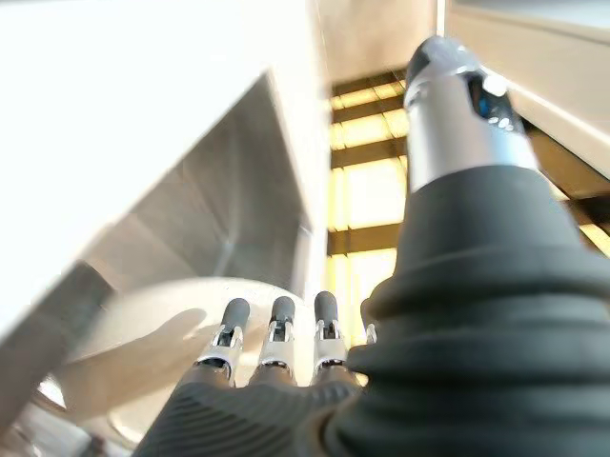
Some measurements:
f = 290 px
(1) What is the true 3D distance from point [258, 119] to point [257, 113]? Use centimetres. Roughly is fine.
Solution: approx. 1cm
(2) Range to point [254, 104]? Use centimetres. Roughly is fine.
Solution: approx. 52cm
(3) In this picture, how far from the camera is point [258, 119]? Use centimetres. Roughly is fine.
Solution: approx. 54cm
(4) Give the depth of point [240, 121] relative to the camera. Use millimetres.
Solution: approx. 543mm
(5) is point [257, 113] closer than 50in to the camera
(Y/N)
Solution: Y
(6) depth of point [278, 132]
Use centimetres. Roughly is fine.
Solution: approx. 55cm
